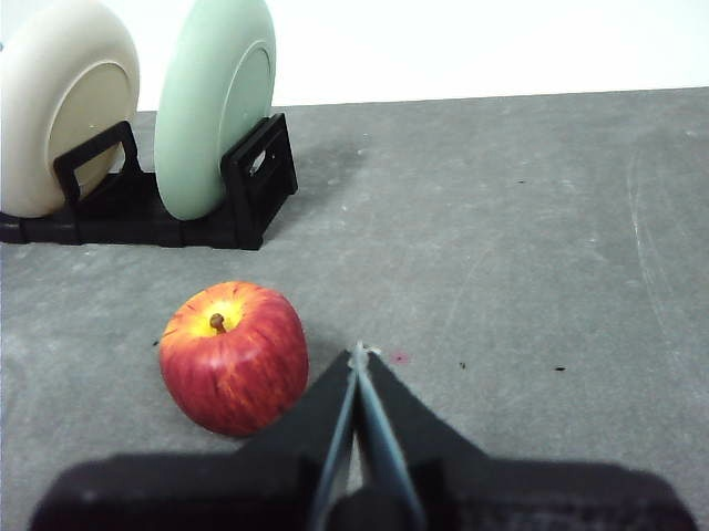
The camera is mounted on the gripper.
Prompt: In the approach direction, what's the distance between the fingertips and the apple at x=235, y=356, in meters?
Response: 0.077 meters

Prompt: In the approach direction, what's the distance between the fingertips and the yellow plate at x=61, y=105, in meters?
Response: 0.288 meters

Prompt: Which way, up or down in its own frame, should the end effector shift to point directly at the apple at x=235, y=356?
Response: down

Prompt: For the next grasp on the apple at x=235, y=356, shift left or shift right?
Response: left

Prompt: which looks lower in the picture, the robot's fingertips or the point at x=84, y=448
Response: the point at x=84, y=448

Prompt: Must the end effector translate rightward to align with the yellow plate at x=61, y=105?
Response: no

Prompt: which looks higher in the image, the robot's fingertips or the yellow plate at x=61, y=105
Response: the yellow plate at x=61, y=105

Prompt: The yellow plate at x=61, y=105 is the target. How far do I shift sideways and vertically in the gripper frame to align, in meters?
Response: 0.231 meters left, then 0.047 meters up

